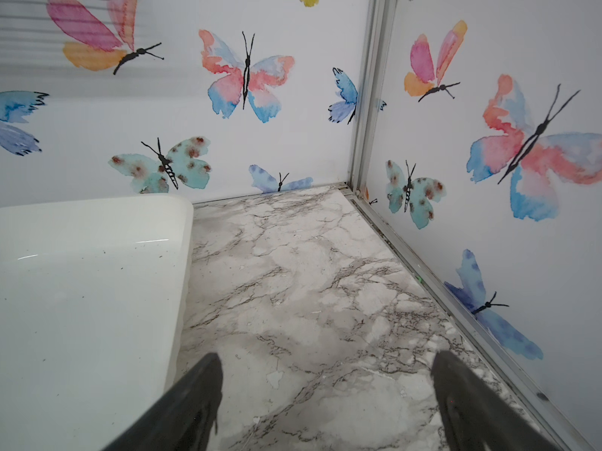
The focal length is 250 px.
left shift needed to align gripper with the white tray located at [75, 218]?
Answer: Yep
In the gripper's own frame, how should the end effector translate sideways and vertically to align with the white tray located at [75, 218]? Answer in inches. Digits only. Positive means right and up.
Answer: -12.4, -2.0
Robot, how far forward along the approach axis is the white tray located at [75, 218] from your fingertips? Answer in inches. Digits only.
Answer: 8.9
